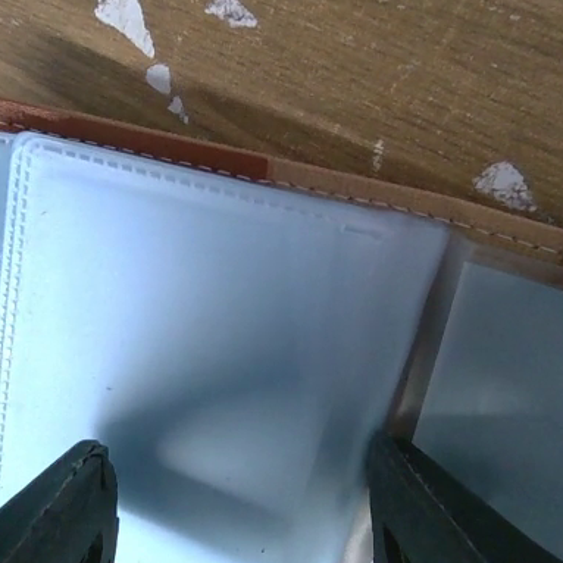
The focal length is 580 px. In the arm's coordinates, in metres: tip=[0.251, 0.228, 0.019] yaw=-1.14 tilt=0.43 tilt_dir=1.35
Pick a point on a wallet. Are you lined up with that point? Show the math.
Wallet: pixel (219, 313)
Where the gripper would land: (247, 464)
Gap right in the picture ≈ -0.004 m
Gap up in the picture ≈ 0.027 m
Picture right, in the arm's axes = (cos(yaw), sin(yaw)) = (cos(-1.14), sin(-1.14)) = (0.418, -0.909)
Picture up, in the arm's axes = (-sin(yaw), cos(yaw)) = (0.909, 0.418)
Move = gap right · picture right + gap up · picture up = -0.004 · (0.418, -0.909) + 0.027 · (0.909, 0.418) = (0.023, 0.015) m
Target = tip + move = (0.251, 0.228) + (0.023, 0.015) = (0.274, 0.243) m
Length of the move = √(0.023² + 0.015²) = 0.027 m
Lined up (within 0.02 m)? 0.027 ≥ 0.02, so no
